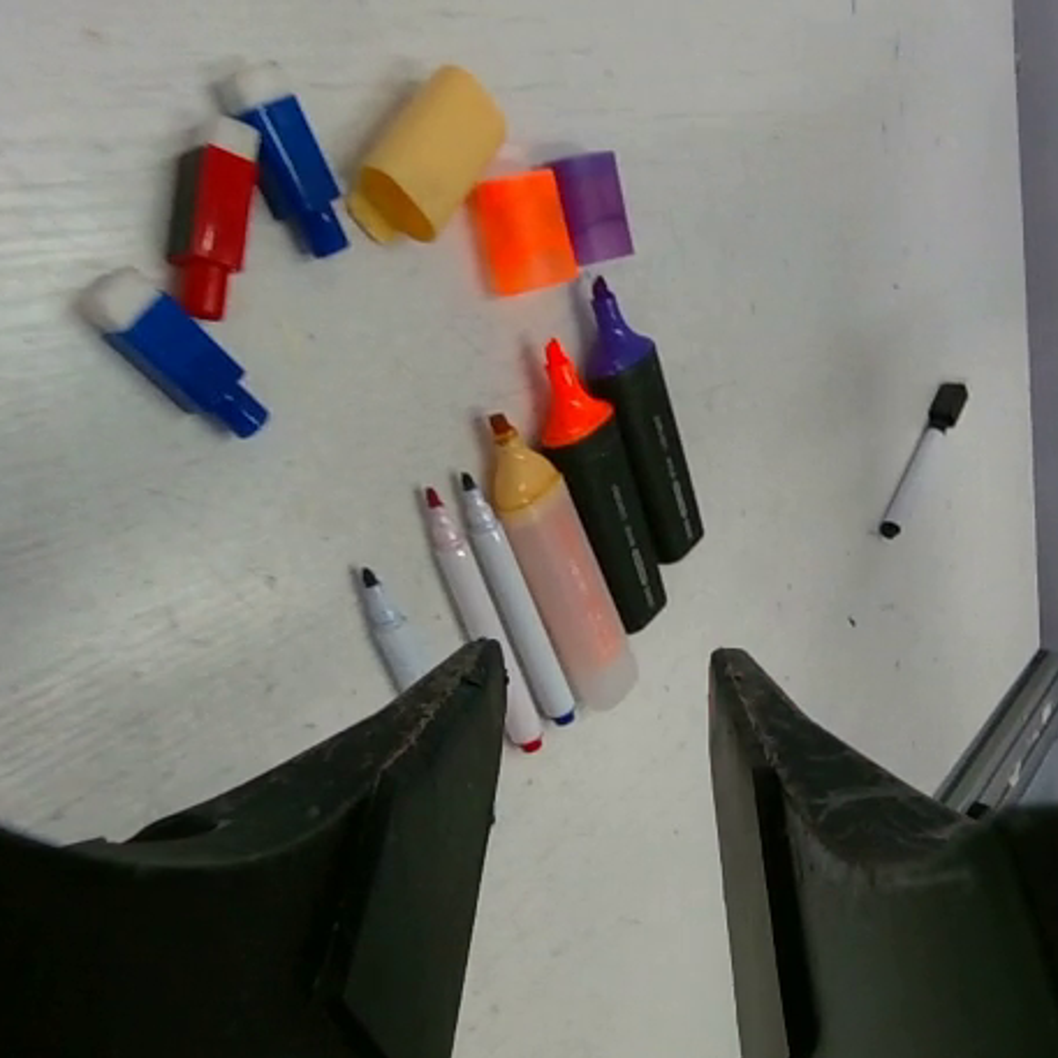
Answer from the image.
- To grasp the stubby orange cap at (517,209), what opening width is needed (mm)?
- 24 mm
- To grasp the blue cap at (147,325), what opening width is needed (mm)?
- 14 mm
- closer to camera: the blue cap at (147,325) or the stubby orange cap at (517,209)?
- The blue cap
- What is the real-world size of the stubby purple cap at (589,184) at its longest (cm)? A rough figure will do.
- 3 cm
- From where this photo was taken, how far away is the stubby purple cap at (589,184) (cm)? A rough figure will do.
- 26 cm
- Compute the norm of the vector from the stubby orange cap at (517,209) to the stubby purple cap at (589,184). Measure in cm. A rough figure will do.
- 3 cm
